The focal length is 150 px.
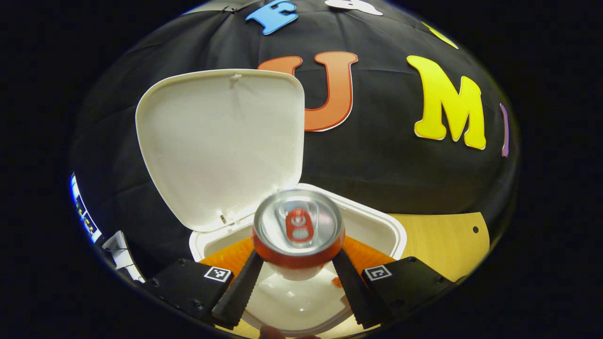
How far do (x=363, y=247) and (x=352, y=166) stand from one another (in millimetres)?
334

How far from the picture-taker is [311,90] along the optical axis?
13.95 inches

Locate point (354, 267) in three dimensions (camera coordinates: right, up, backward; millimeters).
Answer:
(36, -70, -77)

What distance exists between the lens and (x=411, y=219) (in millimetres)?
438

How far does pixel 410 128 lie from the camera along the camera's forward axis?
30.8cm

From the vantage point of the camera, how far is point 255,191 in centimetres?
18.4

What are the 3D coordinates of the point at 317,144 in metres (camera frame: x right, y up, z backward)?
(0.046, 0.097, -0.413)

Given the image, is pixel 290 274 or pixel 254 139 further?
pixel 254 139

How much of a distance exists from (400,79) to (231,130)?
434 millimetres

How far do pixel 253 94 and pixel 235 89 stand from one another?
22mm

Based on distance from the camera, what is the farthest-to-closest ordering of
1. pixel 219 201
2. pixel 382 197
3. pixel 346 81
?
pixel 382 197
pixel 346 81
pixel 219 201

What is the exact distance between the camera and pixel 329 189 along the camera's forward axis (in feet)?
1.508

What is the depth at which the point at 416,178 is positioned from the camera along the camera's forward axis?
35.8 centimetres

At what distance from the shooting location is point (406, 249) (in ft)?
1.095

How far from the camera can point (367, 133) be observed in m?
0.357

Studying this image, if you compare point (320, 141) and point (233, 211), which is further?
point (320, 141)

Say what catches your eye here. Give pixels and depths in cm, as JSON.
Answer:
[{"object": "lid", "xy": [221, 146], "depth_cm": 13.0}, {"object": "bin", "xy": [377, 226], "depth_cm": 15.6}, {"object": "pop can", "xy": [297, 230], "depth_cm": 8.5}]

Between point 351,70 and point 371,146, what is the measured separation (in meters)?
0.250
